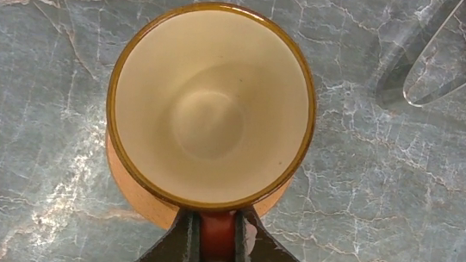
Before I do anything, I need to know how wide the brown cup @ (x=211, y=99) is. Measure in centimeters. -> 6.6 centimeters
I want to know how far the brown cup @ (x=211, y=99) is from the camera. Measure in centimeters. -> 12.8 centimeters
